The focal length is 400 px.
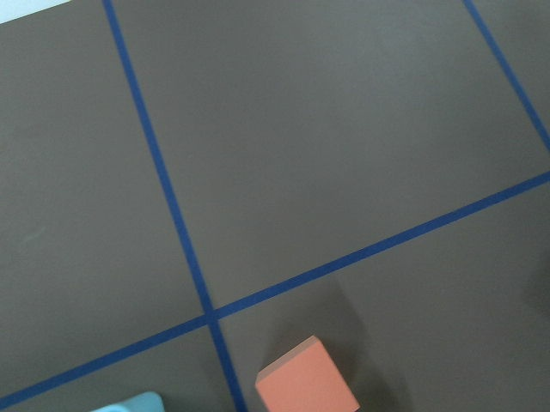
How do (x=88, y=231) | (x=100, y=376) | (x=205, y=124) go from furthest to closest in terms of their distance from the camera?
(x=205, y=124) > (x=88, y=231) > (x=100, y=376)

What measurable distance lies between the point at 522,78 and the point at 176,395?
1.655 ft

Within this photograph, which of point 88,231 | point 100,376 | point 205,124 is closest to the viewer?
point 100,376

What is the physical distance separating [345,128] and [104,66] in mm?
283

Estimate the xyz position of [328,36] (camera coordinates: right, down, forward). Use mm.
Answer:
(63, -201, 466)

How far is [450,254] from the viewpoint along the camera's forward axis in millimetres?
409

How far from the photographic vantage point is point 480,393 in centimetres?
37.9

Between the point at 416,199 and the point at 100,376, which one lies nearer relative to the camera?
the point at 100,376

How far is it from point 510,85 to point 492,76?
22 mm

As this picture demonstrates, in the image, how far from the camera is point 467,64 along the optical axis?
18.08 inches

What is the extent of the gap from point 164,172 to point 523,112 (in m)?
0.404

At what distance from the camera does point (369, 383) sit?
380 mm

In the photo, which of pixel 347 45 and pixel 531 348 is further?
pixel 347 45

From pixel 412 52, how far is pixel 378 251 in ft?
0.779

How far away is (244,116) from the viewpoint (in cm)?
44.3

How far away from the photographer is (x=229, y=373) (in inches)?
15.01

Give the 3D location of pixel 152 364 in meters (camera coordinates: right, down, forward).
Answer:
(-0.117, 0.150, 0.382)

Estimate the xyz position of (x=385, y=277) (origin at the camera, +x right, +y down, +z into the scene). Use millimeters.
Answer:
(111, 71, 403)

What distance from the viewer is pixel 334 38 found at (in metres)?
0.466

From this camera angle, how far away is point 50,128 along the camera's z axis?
437 mm

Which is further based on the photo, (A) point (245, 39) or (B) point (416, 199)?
(A) point (245, 39)

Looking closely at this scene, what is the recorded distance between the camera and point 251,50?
0.461 metres

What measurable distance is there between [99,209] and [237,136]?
16.5 cm
